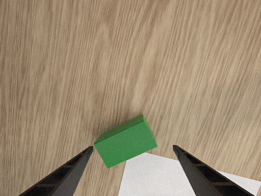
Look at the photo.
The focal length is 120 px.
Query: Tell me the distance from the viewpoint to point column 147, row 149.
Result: approx. 16.5 cm
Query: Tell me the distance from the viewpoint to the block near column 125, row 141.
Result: approx. 16.6 cm
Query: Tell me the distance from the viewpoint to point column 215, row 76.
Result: approx. 17.8 cm
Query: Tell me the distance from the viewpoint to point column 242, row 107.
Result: approx. 18.1 cm
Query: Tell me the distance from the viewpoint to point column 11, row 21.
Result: approx. 19.1 cm
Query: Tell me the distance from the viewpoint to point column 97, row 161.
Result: approx. 21.2 cm
